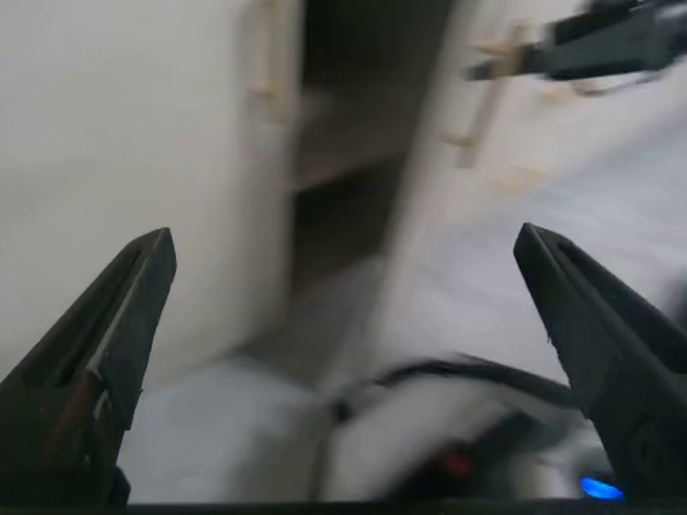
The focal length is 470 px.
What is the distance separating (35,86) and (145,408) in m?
0.606

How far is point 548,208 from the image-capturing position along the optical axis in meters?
1.226

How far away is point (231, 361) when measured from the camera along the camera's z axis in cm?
85.9

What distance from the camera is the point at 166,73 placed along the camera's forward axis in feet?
1.271

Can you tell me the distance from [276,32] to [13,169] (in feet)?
0.843

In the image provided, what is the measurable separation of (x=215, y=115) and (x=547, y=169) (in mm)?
859

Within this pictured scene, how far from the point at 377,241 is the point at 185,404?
44.4 cm

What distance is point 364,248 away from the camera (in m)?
0.853

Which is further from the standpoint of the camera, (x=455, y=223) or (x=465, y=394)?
(x=455, y=223)

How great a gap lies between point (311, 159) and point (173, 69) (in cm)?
26.5

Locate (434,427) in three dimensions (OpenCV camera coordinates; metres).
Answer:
(0.121, 0.228, 0.629)

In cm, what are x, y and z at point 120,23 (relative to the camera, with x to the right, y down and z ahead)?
(-16.7, -17.6, 33.9)

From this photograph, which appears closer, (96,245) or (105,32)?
(105,32)

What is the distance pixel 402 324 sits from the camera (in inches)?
38.27

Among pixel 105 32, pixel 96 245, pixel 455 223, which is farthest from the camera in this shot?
pixel 455 223

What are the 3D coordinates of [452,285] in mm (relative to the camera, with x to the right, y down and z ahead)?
(243, 63, 1058)

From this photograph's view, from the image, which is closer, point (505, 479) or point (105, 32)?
point (105, 32)

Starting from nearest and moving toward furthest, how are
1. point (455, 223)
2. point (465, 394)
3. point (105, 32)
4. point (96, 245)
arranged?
point (105, 32), point (96, 245), point (465, 394), point (455, 223)

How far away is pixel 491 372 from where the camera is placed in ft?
2.293

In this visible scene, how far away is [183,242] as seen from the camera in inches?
21.24

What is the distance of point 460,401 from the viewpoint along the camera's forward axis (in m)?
0.659

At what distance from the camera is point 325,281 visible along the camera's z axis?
88.1cm

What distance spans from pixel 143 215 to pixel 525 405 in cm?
56.7
